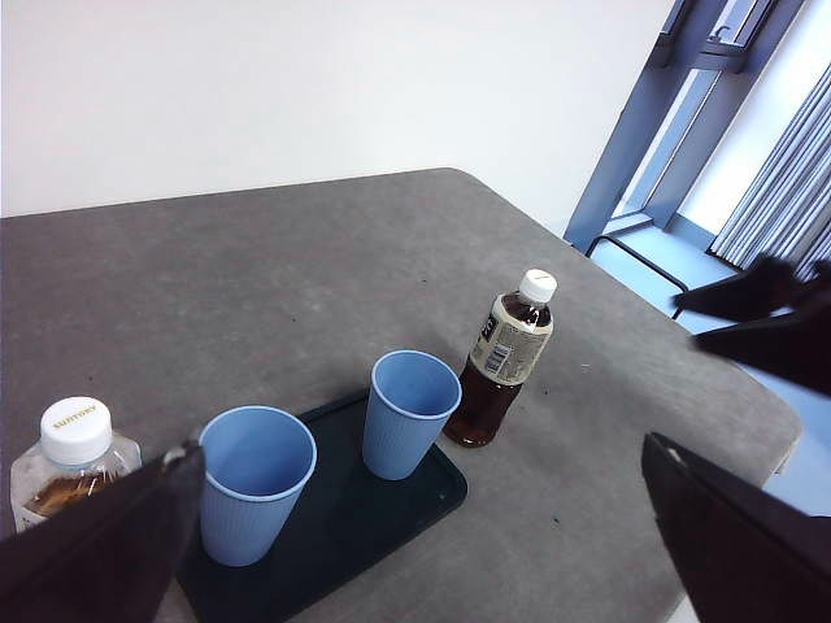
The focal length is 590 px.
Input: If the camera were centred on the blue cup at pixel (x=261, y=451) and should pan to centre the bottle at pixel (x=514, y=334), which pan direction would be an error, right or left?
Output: Left
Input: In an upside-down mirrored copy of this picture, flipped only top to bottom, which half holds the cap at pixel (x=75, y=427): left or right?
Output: Left
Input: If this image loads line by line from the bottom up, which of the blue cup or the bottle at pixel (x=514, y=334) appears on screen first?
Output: The blue cup
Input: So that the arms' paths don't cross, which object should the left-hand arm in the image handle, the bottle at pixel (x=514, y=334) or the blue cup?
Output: The blue cup
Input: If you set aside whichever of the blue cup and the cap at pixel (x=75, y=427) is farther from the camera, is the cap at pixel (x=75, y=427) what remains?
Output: Yes
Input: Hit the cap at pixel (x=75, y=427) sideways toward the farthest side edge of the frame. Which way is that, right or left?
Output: Right
